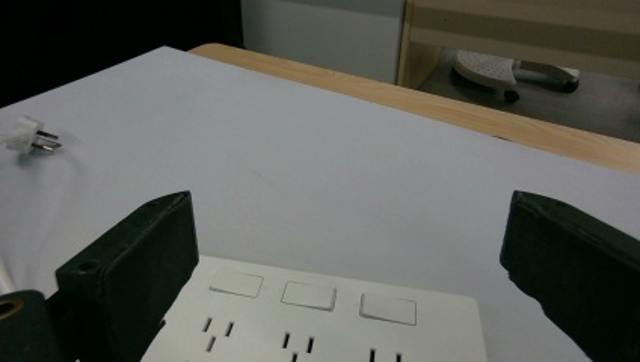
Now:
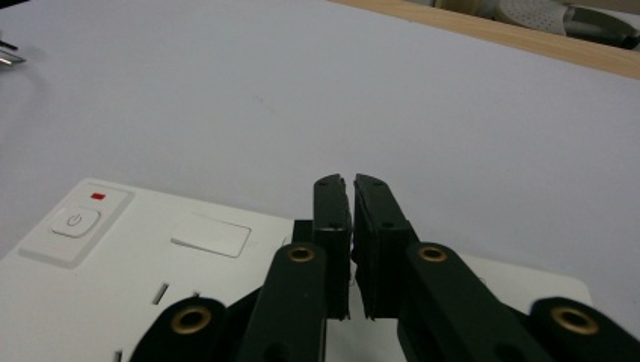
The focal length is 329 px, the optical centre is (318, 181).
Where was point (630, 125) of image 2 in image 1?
[526, 184]
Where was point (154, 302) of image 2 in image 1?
[204, 331]
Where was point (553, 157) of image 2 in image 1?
[473, 211]
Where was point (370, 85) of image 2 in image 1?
[342, 158]
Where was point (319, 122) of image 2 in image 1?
[304, 191]
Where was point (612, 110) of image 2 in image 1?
[516, 173]
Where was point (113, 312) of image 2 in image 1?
[177, 339]
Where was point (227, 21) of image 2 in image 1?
[225, 104]
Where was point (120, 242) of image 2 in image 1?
hidden
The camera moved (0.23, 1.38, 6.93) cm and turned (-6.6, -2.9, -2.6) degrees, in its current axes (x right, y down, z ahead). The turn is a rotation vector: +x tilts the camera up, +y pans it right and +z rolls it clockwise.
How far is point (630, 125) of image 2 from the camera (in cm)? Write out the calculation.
In image 1: (526, 184)
Lens distortion: small
Corrected for the turn = (526, 184) rotated by (6.6, 2.9, 2.6) degrees = (552, 156)
Shift in x = 552 − 630 = -78 px
Pixels from centre = 552 − 318 = 234 px
Depth = (focal length × move right − pixels from centre × move ahead) / shift = (329 × 0.23 − 234 × 6.93) / (-78) = (75.67 − 1621.62) / (-78) = -1545.95 / (-78) = 19.8 cm
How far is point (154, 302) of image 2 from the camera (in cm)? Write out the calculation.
In image 1: (204, 331)
Lens distortion: small
Corrected for the turn = (204, 331) rotated by (6.6, 2.9, 2.6) degrees = (221, 281)
Shift in x = 221 − 154 = 67 px
Pixels from centre = 221 − 318 = -97 px
Depth = (focal length × move right − pixels from centre × move ahead) / shift = (329 × 0.23 − (-97) × 6.93) / 67 = (75.67 − (-672.21)) / 67 = 747.88 / 67 = 11.2 cm
